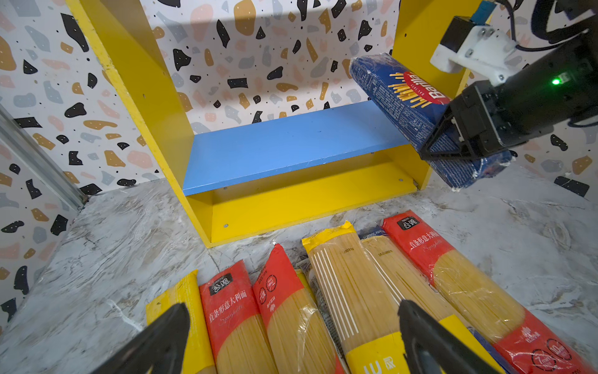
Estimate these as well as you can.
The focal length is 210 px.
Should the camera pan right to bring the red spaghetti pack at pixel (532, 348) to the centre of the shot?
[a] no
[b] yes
[b] yes
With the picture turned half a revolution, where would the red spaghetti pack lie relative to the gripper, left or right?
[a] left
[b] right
[a] left
